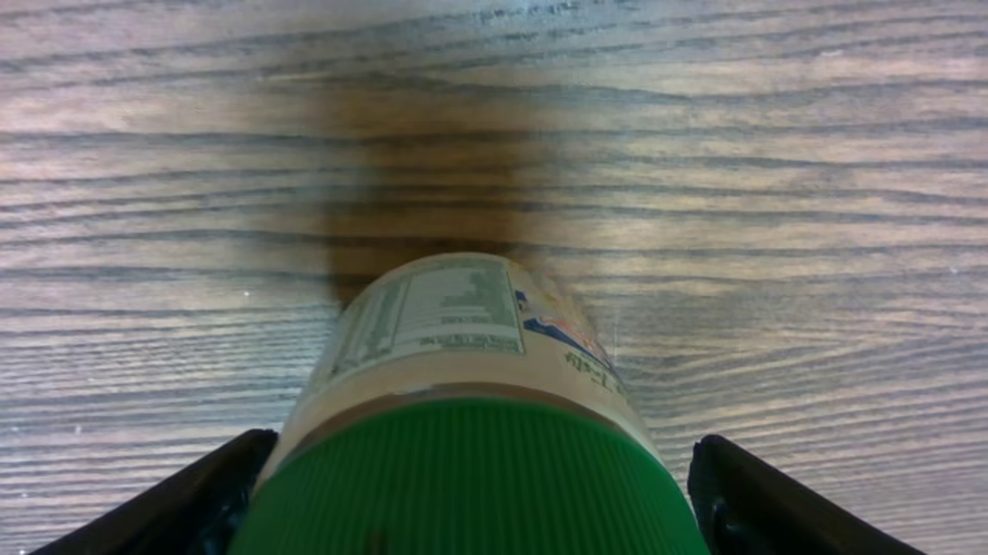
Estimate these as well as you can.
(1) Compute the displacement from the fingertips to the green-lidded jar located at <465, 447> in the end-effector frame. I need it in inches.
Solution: Looks like 0.1 in left, 1.1 in up and 1.0 in back.
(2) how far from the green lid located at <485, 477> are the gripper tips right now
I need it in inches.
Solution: Something like 1.5 in.
